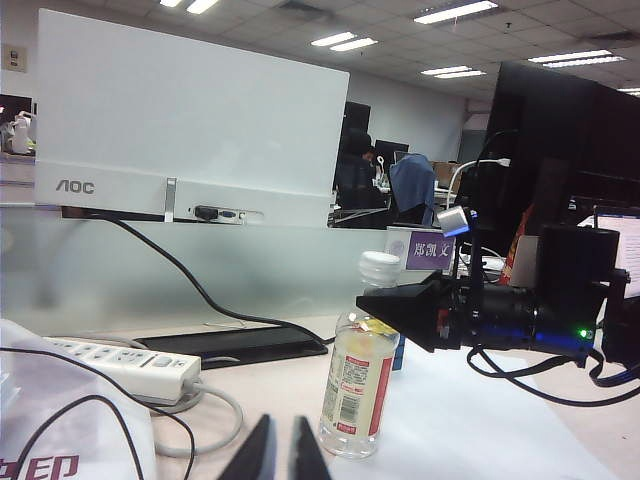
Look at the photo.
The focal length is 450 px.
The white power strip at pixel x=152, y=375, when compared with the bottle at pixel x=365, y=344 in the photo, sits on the left.
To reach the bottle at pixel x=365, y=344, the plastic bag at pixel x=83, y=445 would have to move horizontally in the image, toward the right.
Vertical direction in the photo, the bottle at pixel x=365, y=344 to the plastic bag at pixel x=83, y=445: down.
